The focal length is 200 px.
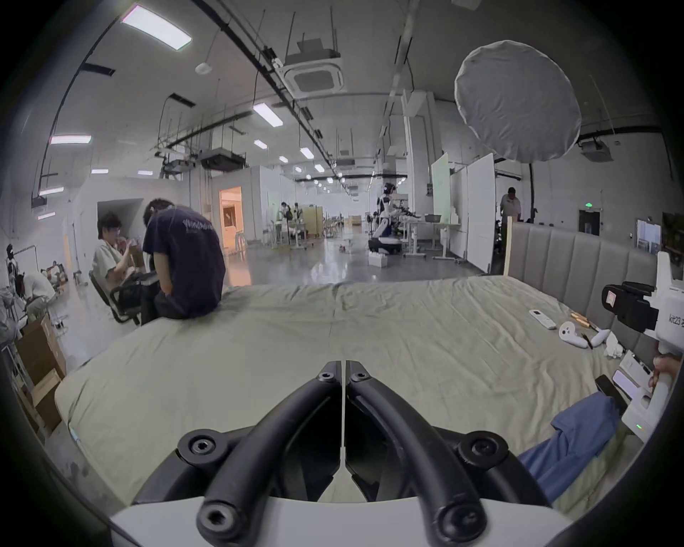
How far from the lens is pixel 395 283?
1.045 meters

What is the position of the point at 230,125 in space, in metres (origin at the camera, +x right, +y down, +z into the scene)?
(-3.758, -4.983, 4.912)

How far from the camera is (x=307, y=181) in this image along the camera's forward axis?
7026 millimetres

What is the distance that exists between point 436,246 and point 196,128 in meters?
8.230

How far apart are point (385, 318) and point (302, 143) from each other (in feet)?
25.253

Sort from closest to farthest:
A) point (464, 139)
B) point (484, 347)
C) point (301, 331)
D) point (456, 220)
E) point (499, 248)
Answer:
point (484, 347), point (301, 331), point (456, 220), point (499, 248), point (464, 139)

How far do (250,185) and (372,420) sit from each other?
7.595m

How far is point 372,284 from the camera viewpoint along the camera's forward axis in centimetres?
104.6

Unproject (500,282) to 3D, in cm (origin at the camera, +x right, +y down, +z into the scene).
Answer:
(89.4, 4.9, 92.1)

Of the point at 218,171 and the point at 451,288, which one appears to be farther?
the point at 218,171

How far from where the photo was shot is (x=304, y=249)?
5.452 metres

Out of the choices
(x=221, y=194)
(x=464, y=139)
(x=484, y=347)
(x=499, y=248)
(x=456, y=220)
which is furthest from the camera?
(x=221, y=194)

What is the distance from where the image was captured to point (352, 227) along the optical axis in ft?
22.659

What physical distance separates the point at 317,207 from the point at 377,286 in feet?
21.311

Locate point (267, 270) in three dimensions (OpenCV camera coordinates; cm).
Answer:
(-140.2, -6.6, 364.3)

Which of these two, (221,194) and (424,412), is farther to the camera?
(221,194)

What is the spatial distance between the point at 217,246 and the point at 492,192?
3.093 m

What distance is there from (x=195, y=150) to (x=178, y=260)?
24.920 ft

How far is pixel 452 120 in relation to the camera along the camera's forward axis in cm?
491.1

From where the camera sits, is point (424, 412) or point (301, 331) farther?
point (301, 331)

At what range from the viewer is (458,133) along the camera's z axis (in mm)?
5066

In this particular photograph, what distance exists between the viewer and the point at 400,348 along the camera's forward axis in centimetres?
52.0

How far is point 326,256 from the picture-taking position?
4.493 meters
